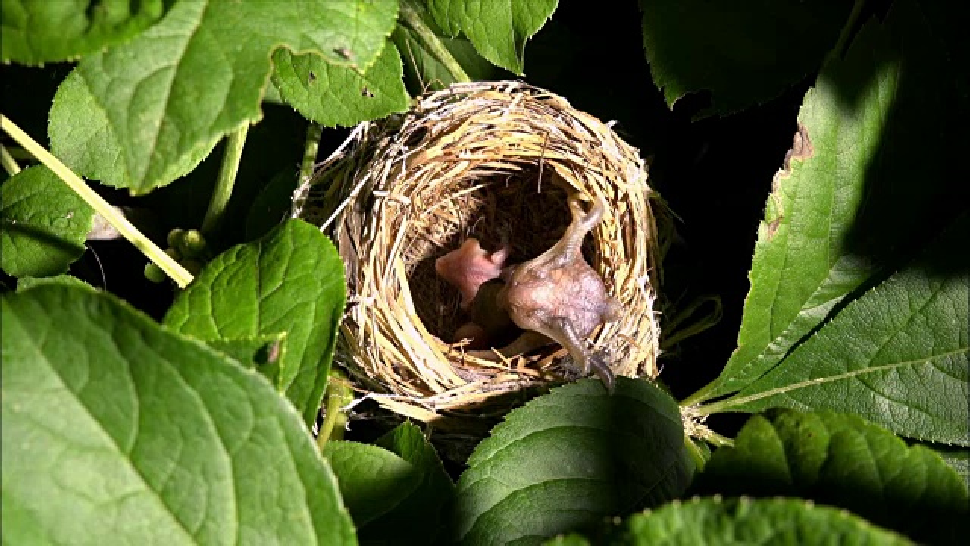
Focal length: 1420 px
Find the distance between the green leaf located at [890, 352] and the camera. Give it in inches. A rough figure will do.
The green leaf located at [890, 352] sits about 13 in away.
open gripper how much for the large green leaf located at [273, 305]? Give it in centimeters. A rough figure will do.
About 3 cm across.
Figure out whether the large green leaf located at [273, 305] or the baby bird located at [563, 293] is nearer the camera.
The large green leaf is closest.
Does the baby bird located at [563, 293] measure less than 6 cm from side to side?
yes
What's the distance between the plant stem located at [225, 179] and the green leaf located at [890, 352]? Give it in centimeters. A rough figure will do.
That's roughly 16 cm.
